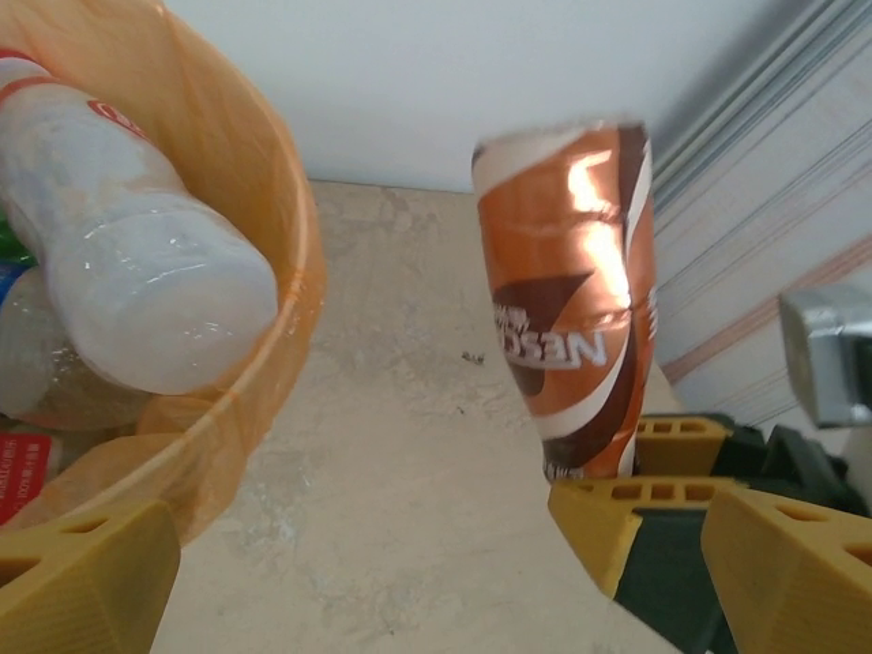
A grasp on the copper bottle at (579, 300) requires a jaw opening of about 54 millimetres.
